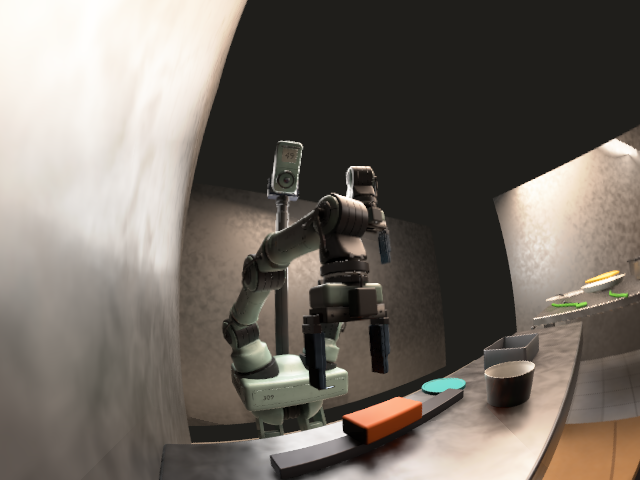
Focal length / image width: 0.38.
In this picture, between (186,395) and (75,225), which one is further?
(186,395)

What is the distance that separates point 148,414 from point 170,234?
40.6 centimetres

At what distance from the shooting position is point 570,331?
1.700ft

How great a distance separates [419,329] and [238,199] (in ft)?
9.931

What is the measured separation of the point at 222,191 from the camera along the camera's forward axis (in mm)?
2466

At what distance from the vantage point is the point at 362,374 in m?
2.625

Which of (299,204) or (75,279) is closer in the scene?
(75,279)

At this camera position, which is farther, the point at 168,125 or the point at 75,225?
the point at 168,125

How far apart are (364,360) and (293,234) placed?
9.056ft

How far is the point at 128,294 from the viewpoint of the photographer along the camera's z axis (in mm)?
188

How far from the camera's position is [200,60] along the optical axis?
0.341 meters

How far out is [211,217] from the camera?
233.4cm

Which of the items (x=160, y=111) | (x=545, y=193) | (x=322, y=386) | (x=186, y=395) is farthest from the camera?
(x=545, y=193)

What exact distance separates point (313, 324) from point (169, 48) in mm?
342

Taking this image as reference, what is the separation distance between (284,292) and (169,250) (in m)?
0.498

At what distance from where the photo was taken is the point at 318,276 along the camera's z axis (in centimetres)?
273.6

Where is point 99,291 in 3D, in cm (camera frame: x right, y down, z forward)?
(-15.0, 3.5, 11.7)

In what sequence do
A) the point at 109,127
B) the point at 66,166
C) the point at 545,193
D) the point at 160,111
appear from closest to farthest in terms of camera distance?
1. the point at 66,166
2. the point at 109,127
3. the point at 160,111
4. the point at 545,193

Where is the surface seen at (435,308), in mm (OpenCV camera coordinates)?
(1864, 1106, 3571)

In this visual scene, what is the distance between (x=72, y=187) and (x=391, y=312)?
336.1cm

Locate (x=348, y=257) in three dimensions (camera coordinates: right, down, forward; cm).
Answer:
(3.8, 2.3, 32.3)

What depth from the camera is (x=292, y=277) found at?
8.473 ft

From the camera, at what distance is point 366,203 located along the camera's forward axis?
597 mm
